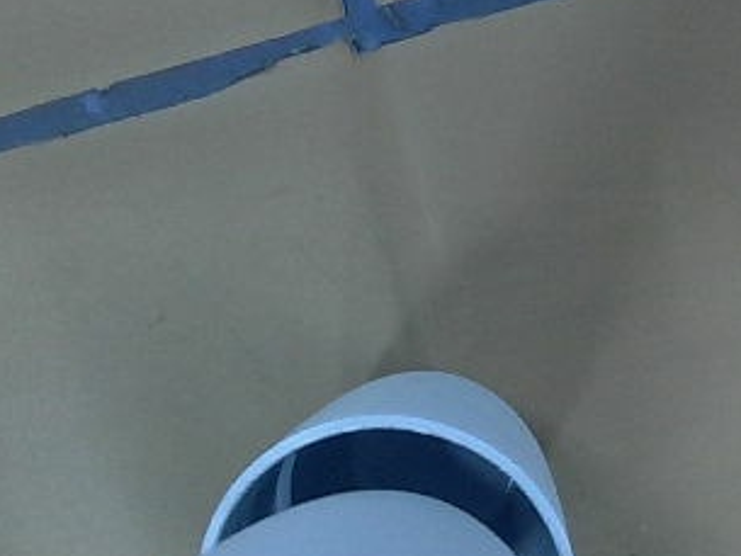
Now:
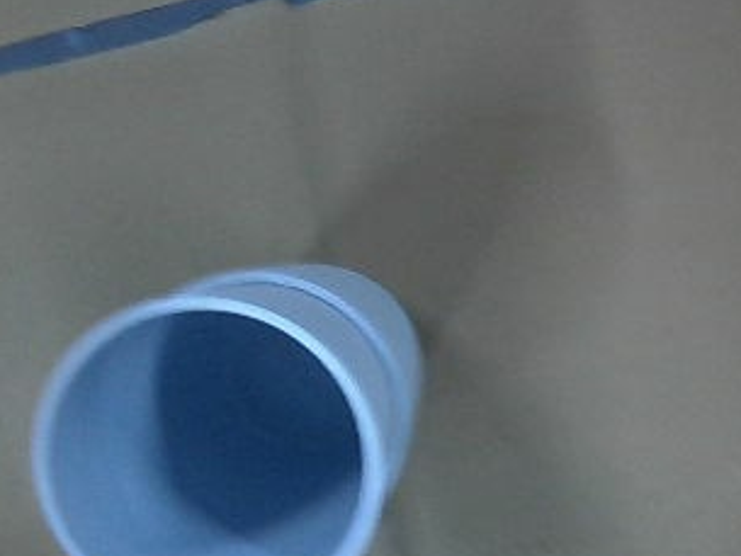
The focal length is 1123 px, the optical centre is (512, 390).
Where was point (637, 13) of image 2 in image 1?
out of view
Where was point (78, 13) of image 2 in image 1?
[98, 76]
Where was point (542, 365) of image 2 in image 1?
[678, 469]
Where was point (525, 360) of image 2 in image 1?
[657, 464]
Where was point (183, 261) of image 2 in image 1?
[237, 367]
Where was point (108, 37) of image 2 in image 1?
[135, 103]
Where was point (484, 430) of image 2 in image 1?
[609, 550]
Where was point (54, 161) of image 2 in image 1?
[75, 255]
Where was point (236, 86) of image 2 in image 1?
[295, 154]
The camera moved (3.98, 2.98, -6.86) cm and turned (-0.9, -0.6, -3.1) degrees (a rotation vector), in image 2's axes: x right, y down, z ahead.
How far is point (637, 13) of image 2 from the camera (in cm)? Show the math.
Same point in image 1: out of view, so can't triangulate
Estimated depth ≈ 36.9 cm
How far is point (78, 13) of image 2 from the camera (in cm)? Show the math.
Same point in image 1: (98, 76)
Lens distortion: small
Without the rotation = (98, 76) rotated by (0.9, 0.6, 3.1) degrees = (127, 36)
Parallax in x = 127 - 78 = 49 px
Pixels from centre = 127 - 512 = -385 px
Depth = (focal length × move right - pixels from centre × move ahead) / parallax = (1123 × 3.98 - (-385) × (-6.86)) / 49 = (4469.54 - 2641.1) / 49 = 1828.44 / 49 = 37.3 cm
